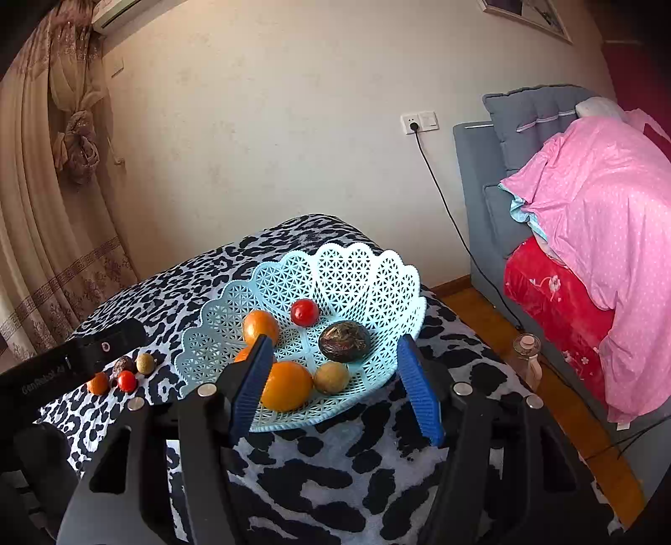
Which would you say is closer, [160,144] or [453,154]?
[160,144]

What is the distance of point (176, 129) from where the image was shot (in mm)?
844

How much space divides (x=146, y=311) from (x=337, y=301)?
38.9cm

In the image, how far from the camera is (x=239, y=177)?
98.0 centimetres

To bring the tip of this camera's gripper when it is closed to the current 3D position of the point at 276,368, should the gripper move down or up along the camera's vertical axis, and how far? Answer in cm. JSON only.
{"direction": "down", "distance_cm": 3.1}

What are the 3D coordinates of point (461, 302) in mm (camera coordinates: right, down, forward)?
(677, 143, 1231)

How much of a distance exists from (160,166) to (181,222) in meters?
0.290

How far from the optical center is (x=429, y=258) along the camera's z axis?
1230mm

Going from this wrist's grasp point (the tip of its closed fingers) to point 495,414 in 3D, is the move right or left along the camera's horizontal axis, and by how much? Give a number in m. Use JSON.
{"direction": "right", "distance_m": 0.050}

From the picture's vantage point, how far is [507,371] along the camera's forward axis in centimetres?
15.0

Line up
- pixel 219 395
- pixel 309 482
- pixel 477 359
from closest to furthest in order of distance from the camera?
pixel 219 395, pixel 309 482, pixel 477 359

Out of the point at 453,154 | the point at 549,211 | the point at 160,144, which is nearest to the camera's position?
the point at 549,211

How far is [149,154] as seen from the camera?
2.834 ft

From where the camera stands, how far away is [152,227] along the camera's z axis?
1002 millimetres

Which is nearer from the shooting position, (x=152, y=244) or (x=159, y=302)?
(x=159, y=302)

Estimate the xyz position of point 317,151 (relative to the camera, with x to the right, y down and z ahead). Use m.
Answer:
(-0.059, -0.511, 0.978)

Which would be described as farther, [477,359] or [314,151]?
[314,151]

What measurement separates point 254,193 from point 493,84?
1.366m

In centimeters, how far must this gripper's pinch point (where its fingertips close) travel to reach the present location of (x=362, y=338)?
7.9

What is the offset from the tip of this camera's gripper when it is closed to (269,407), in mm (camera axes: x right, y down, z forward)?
(-46, 59, 35)

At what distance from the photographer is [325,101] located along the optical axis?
2.924 feet

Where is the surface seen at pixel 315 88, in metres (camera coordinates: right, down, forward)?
(-0.068, -0.771, 0.863)

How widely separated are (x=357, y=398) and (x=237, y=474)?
0.112 meters

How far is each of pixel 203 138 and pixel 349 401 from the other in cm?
114.5

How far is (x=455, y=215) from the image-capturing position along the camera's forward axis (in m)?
1.155

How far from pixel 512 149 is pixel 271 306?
1161mm

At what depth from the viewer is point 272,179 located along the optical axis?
3.289ft
